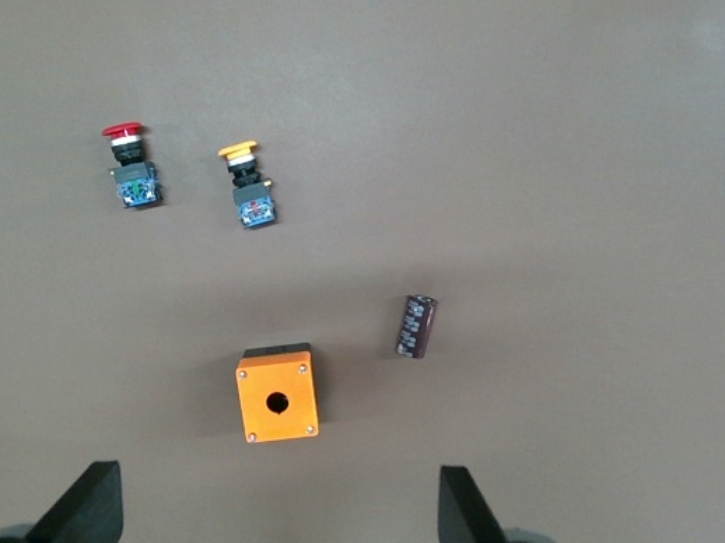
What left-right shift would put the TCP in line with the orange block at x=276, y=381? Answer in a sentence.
I'd say 2.9 centimeters left.
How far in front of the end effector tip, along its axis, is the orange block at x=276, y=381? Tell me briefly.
35.5 centimeters more.
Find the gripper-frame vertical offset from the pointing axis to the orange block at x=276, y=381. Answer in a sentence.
You'd move 7.8 centimeters down.
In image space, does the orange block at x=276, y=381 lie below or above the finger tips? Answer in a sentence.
The orange block at x=276, y=381 appears above the finger tips in the photo.
